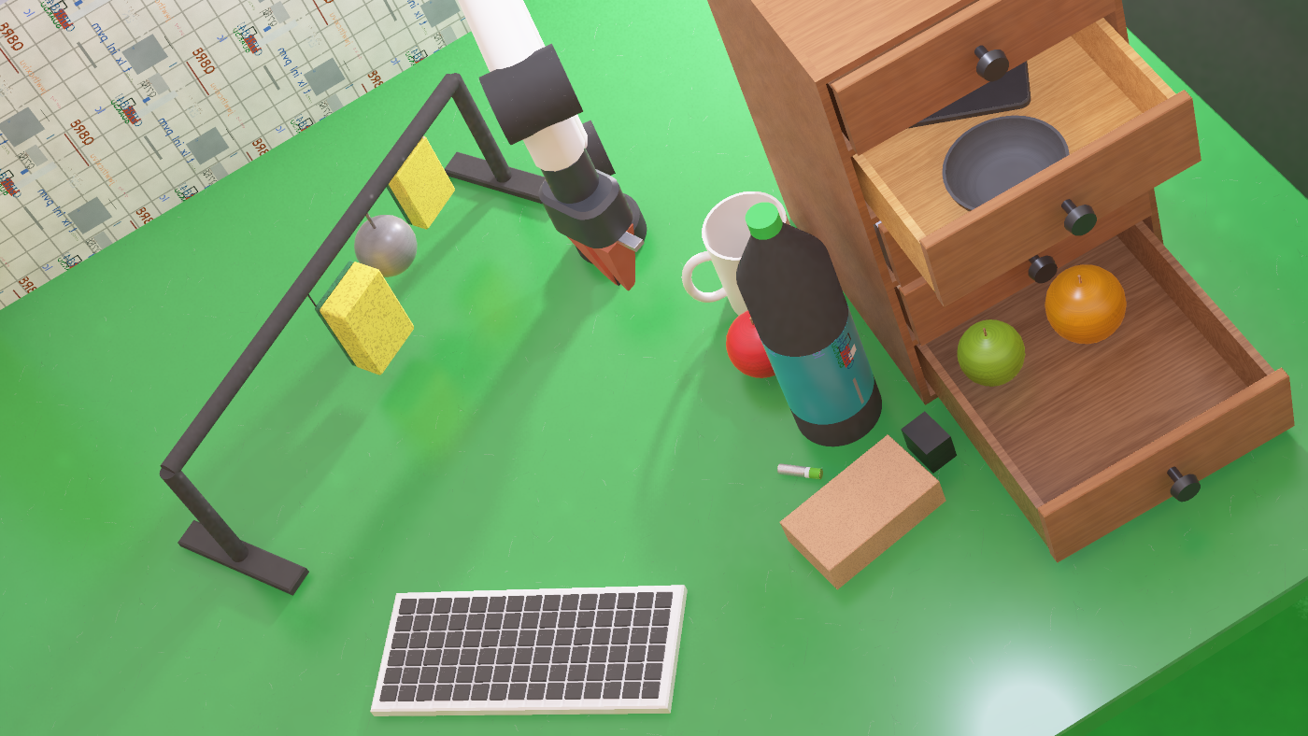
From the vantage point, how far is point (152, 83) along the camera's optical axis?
2.504 m

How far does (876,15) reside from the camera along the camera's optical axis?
1817mm

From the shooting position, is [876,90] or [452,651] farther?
[452,651]

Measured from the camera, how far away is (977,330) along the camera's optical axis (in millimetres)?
2108

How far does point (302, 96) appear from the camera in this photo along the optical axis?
2612 mm

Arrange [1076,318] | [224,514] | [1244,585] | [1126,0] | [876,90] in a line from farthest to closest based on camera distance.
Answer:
1. [1126,0]
2. [224,514]
3. [1076,318]
4. [1244,585]
5. [876,90]

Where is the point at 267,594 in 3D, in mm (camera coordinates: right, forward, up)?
(-396, 2260, -232)

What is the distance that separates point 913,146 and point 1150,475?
363 mm

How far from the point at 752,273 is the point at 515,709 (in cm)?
47.4

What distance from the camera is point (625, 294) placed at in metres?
2.353

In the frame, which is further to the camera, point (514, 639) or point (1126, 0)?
point (1126, 0)

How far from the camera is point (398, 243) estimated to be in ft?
7.609

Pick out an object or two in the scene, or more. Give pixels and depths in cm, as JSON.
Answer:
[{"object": "block", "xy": [929, 442], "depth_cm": 209.3}]

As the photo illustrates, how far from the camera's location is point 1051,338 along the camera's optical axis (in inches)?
84.63

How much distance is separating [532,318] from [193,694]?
1.732 feet

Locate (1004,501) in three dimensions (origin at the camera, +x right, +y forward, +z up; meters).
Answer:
(0.330, 2.073, -0.125)

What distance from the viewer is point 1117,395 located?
2090 mm

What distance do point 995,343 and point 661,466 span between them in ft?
1.175
